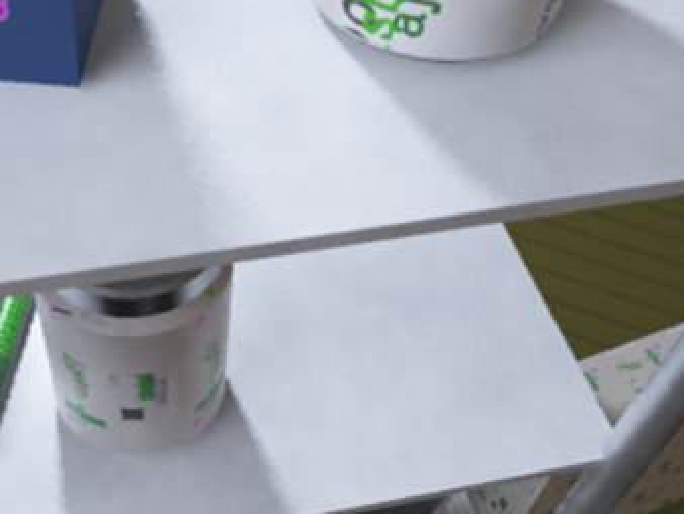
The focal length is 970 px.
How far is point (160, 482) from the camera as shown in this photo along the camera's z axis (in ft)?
1.332

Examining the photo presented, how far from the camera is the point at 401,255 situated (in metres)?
0.505

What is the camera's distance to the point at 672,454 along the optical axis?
0.742m

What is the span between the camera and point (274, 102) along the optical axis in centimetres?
29.3

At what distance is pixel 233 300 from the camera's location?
47.3 centimetres
